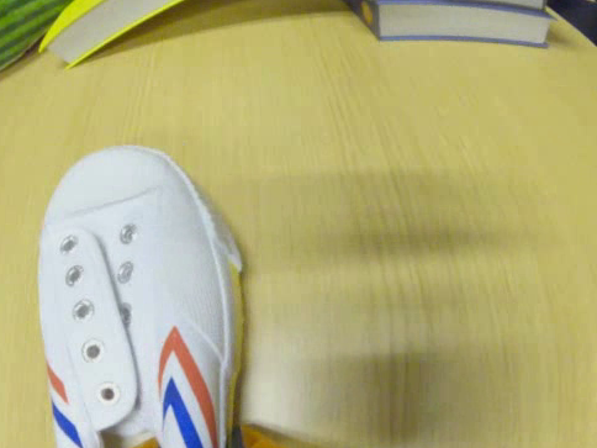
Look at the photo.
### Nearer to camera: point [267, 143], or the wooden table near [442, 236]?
I'd say the wooden table near [442, 236].

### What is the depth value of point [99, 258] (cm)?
Somewhere near 13.4cm.

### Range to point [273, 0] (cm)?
Roughly 34.1cm.

